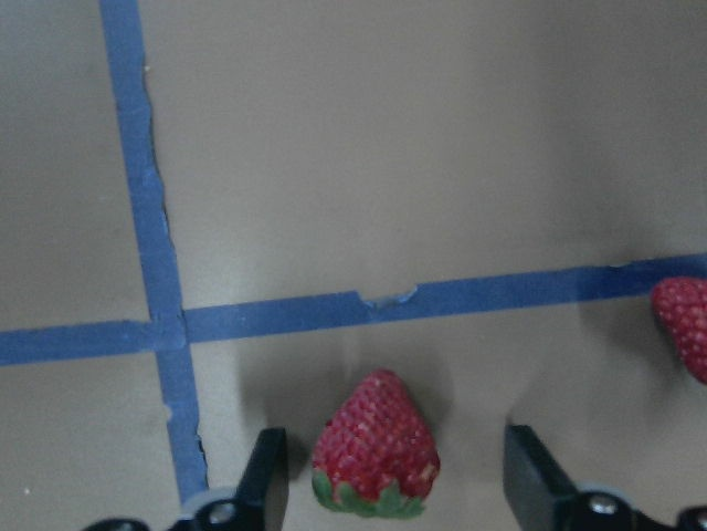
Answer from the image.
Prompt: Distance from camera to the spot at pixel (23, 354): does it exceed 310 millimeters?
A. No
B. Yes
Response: A.

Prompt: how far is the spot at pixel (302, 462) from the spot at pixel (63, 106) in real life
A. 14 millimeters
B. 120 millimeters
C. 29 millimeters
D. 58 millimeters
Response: B.

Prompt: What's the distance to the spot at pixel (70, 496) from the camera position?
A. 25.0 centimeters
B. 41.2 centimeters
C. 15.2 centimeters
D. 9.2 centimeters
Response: C.

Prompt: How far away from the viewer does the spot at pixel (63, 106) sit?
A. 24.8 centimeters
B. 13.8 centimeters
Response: B.

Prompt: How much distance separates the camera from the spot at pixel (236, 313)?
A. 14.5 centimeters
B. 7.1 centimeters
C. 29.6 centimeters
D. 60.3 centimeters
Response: A.

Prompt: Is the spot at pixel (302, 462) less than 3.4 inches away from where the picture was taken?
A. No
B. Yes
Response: A.

